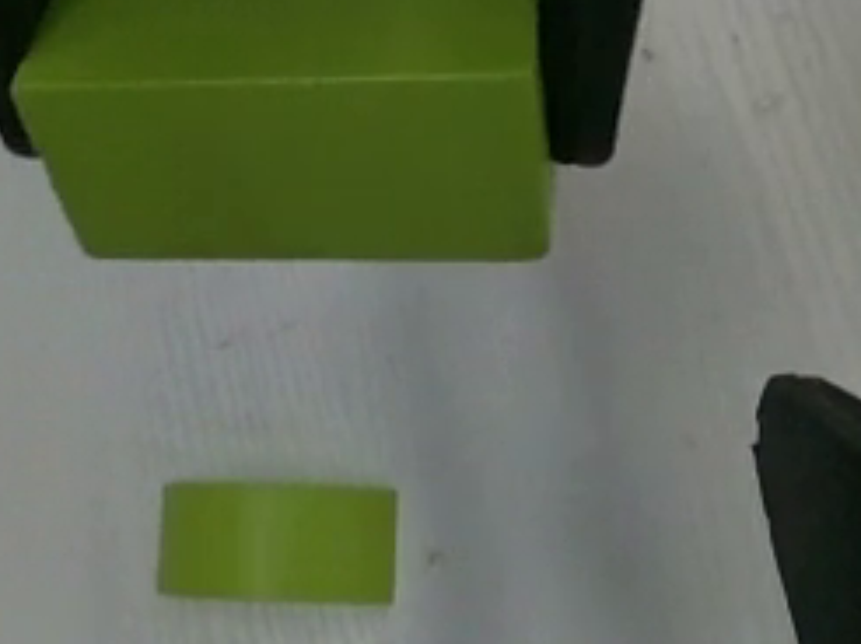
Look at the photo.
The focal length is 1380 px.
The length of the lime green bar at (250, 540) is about 5.1 centimeters.
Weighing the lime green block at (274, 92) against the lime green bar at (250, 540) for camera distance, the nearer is the lime green block.
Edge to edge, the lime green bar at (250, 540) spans 2.4 centimeters.
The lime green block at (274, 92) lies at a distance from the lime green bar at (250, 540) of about 17.7 centimeters.
